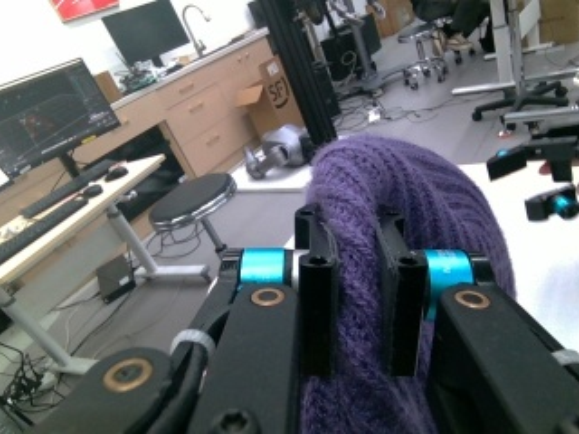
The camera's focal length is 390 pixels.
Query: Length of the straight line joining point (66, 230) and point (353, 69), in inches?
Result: ~121.9 inches
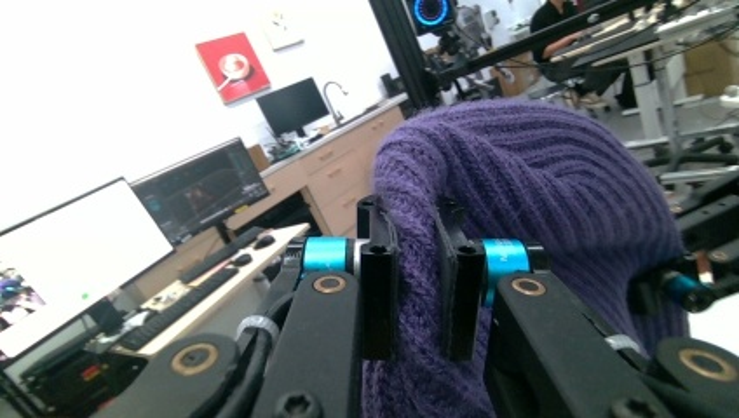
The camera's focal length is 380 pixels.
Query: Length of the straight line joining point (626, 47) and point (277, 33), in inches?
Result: ~108.9 inches
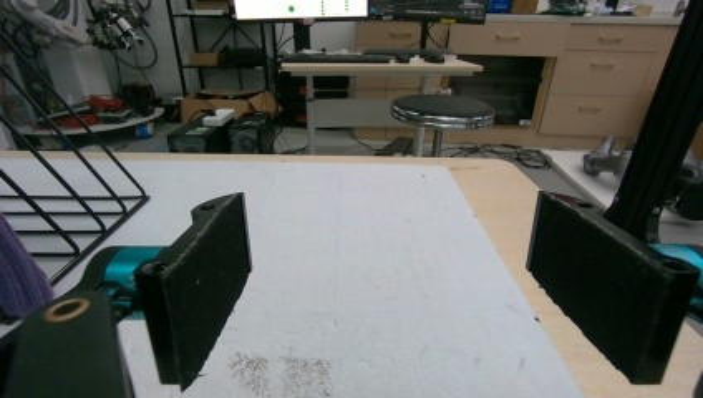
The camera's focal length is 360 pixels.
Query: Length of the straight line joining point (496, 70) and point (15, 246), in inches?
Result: ~107.6 inches
